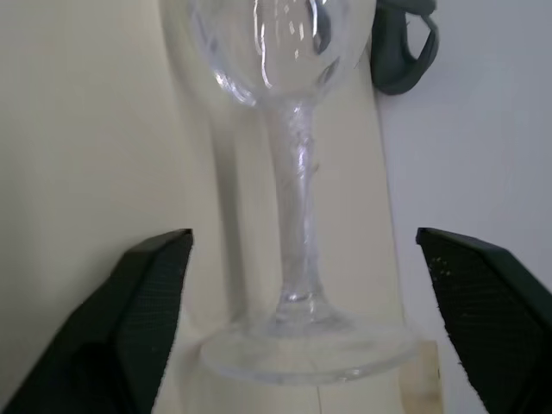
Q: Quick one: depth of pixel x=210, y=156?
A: About 13.8 centimeters.
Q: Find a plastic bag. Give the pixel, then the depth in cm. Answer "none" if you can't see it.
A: none
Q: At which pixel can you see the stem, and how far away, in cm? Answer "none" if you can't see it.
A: x=297, y=172, 12.3 centimeters
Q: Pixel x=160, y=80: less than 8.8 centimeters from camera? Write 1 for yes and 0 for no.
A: 0
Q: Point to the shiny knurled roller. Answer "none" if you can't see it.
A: none
